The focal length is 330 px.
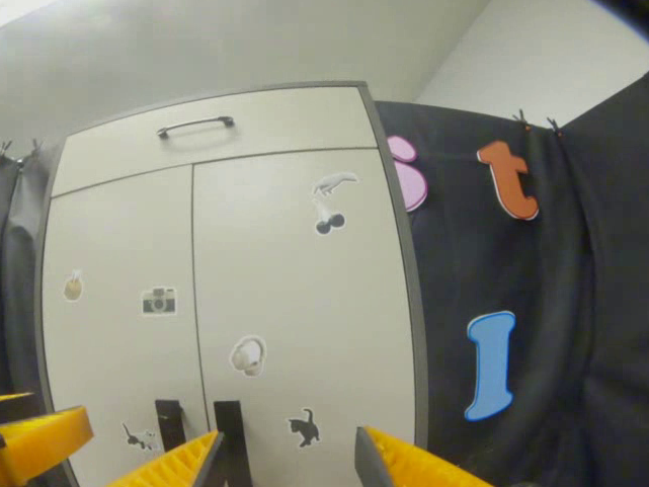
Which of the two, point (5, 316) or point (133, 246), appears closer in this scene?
point (133, 246)

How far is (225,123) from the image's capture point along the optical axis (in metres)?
0.424

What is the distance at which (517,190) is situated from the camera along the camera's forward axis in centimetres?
78.1

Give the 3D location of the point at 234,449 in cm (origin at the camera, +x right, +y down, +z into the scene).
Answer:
(-8.7, 23.2, 25.6)

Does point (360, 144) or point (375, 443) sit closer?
point (375, 443)

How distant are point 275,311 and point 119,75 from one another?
1.853 meters

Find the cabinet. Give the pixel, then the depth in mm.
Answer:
(226, 351), 316 mm

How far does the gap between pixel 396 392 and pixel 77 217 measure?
1.613ft

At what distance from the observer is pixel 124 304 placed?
0.325 metres

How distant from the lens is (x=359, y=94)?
47.1cm

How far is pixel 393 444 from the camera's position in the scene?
11.4 cm

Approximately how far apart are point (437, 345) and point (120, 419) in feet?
2.092

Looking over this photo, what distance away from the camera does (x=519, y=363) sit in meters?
0.671

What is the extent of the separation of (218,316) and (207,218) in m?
0.132

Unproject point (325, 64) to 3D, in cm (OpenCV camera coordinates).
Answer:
(4.6, -126.2, 172.9)

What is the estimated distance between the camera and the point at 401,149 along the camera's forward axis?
77.2 cm

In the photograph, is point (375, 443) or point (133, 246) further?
point (133, 246)

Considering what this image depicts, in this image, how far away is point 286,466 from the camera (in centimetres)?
28.1
